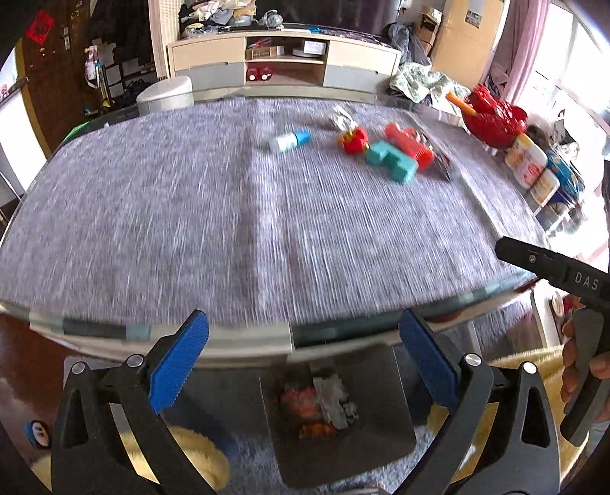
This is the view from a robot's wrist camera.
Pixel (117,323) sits 14 cm from the camera.
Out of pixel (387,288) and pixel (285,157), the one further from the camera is pixel (285,157).
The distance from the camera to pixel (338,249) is 20 cm.
